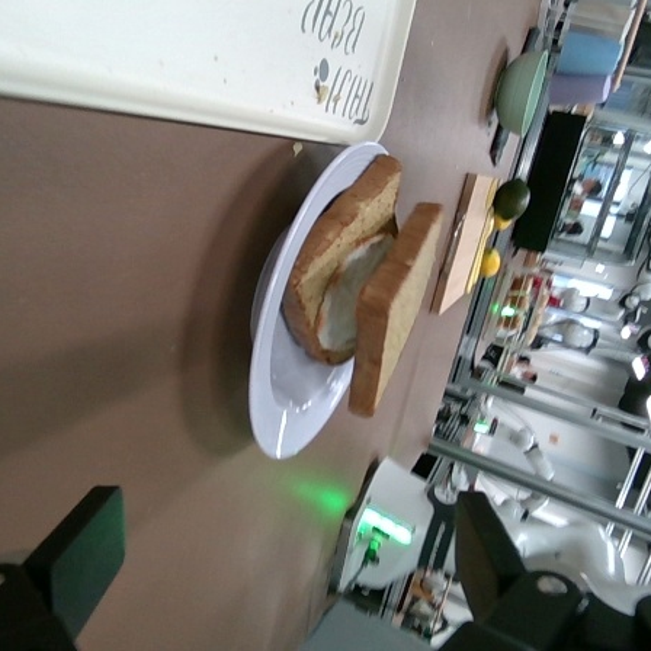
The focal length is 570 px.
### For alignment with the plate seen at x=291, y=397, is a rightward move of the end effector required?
No

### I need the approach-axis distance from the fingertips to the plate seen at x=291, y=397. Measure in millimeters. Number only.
222

